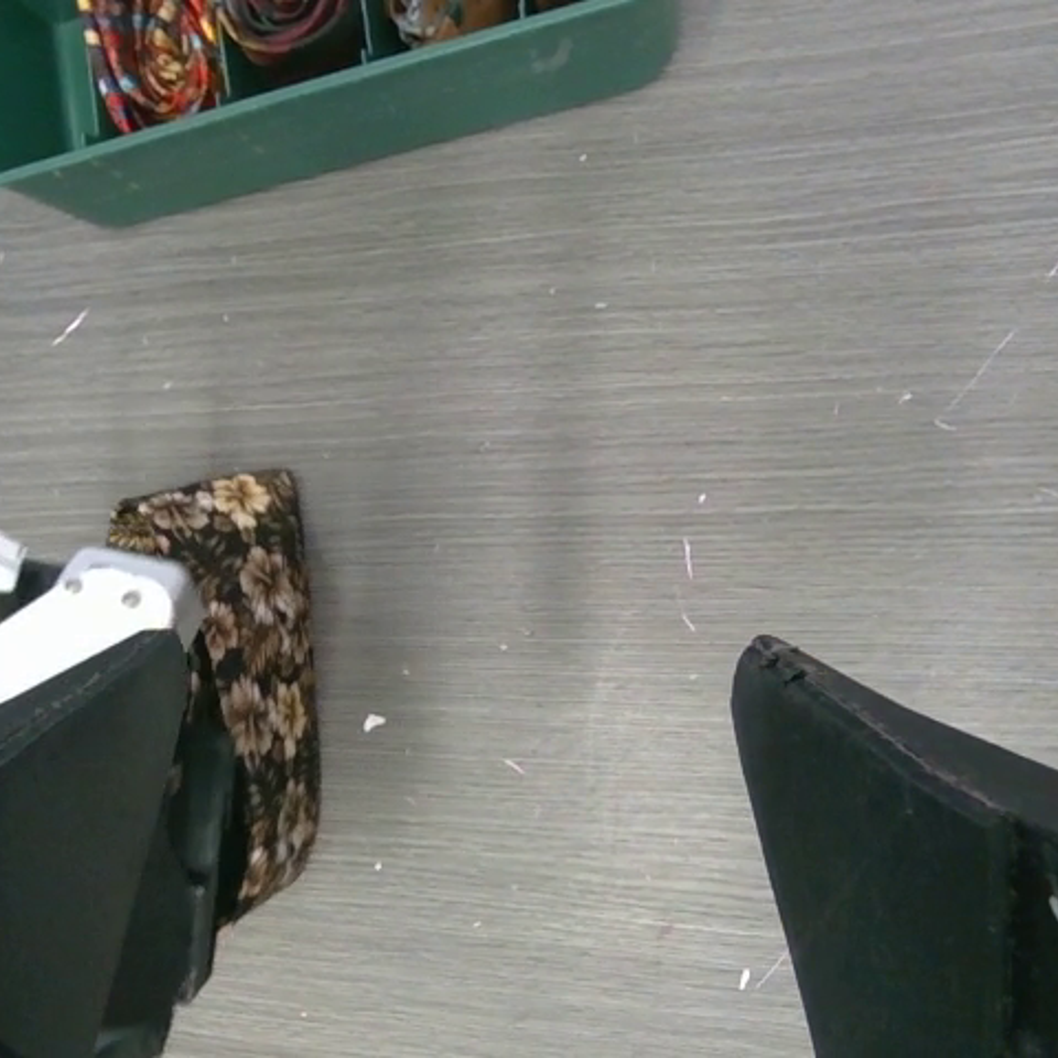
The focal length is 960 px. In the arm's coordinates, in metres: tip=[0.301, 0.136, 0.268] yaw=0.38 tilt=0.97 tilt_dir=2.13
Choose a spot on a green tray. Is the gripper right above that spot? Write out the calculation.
Green tray: at (29, 137)
Spot straight below the gripper: (610, 626)
Offset right in the picture ~ -0.254 m
Offset up in the picture ~ 0.219 m
Picture right, in the arm's axes = (cos(yaw), sin(yaw)) = (cos(0.38), sin(0.38)) = (0.929, 0.371)
Picture up, in the arm's axes = (-sin(yaw), cos(yaw)) = (-0.371, 0.929)
Move = offset right * picture right + offset up * picture up = -0.254 * (0.929, 0.371) + 0.219 * (-0.371, 0.929) = (-0.317, 0.109) m
Goal = tip + move = (0.301, 0.136) + (-0.317, 0.109) = (-0.016, 0.245) m
Length of the move = sqrt((-0.317)**2 + 0.109**2) = 0.335 m
Lined up (within 0.02 m)? 0.335 >= 0.02, so no
